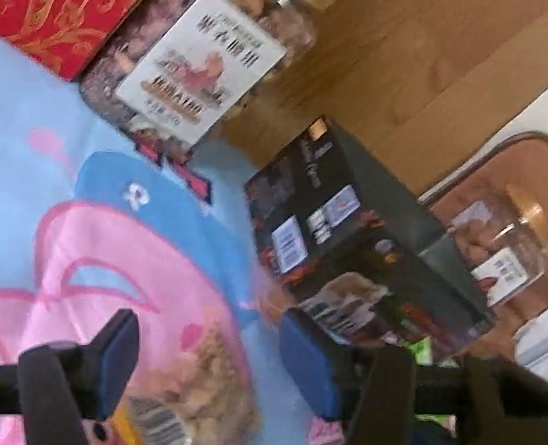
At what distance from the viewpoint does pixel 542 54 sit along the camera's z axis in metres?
0.456

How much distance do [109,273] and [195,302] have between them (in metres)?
0.052

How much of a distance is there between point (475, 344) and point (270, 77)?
18.87 inches

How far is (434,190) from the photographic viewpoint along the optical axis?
22.23 inches

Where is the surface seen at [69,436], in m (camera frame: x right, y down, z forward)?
(-0.030, 0.032, 0.067)

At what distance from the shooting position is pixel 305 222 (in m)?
0.322

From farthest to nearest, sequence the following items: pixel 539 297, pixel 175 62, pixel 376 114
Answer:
1. pixel 539 297
2. pixel 376 114
3. pixel 175 62

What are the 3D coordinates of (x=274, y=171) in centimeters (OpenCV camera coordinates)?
(0.0, -3.7, 37.4)

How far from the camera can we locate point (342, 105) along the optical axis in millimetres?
483

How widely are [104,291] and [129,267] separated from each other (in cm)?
2.5

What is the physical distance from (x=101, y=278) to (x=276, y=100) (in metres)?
0.296

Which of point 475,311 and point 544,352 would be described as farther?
point 544,352

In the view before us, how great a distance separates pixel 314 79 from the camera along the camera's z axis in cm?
45.9

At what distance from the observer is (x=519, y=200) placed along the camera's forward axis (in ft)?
1.599

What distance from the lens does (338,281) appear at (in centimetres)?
31.2

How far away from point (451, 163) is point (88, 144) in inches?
16.16

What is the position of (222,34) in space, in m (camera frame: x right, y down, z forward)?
(-0.028, -0.105, 0.272)

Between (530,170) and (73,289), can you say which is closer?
(73,289)

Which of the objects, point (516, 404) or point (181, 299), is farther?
point (181, 299)

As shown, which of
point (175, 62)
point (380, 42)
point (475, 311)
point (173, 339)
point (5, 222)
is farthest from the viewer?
point (380, 42)

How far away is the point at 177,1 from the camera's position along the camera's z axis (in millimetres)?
261

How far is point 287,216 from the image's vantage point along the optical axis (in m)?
0.337

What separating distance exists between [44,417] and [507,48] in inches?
20.03
